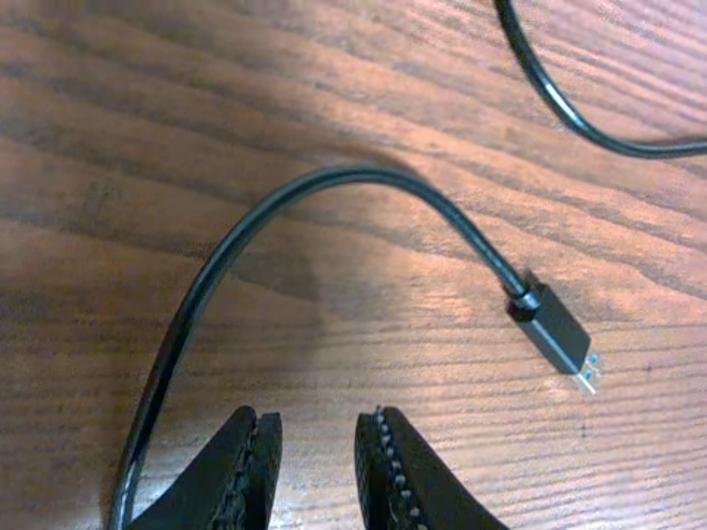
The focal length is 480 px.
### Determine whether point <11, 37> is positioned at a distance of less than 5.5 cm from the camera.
No

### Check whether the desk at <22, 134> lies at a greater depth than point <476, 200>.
No

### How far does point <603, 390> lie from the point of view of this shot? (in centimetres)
16.8 cm from the camera.

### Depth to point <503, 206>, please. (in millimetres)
Point <503, 206> sits about 150 mm away.

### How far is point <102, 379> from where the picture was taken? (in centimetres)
Depth: 9.7 cm.

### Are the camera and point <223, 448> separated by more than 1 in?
Yes

